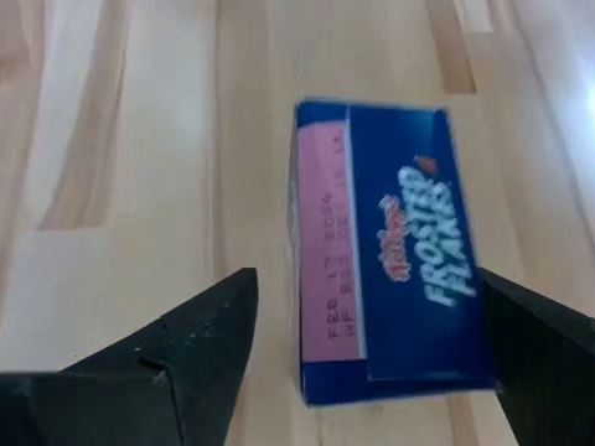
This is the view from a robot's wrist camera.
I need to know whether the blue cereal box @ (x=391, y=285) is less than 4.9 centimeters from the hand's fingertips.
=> yes
